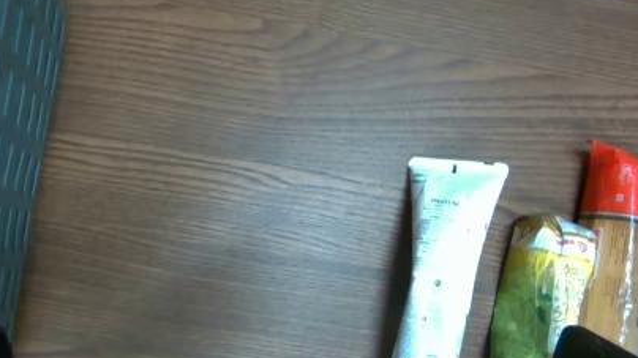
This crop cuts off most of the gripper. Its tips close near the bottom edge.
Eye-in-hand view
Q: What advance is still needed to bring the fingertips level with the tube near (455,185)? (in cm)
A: 28.2 cm
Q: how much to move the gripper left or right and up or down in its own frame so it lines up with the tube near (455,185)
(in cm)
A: right: 14.0 cm, down: 11.1 cm
